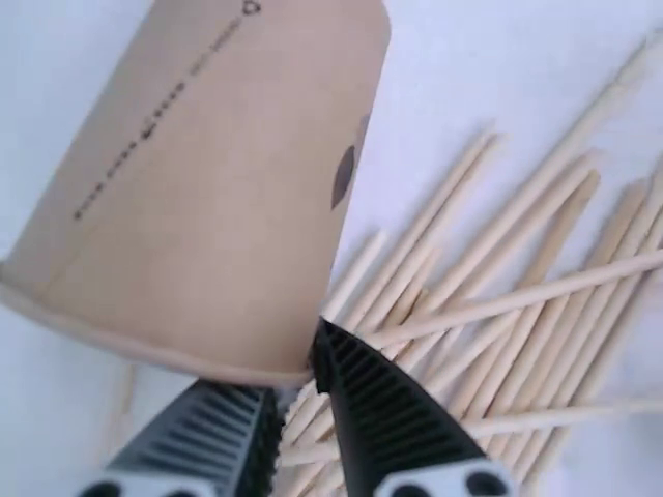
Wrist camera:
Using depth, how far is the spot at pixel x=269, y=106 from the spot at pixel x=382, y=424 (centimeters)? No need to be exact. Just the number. 9
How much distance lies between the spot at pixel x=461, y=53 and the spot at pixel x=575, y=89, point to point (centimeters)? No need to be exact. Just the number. 4
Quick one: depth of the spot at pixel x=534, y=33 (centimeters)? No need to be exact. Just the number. 14
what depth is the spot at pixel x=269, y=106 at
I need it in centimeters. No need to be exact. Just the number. 13
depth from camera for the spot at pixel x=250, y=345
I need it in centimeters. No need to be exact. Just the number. 12
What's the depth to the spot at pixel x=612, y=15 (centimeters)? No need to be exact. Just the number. 14
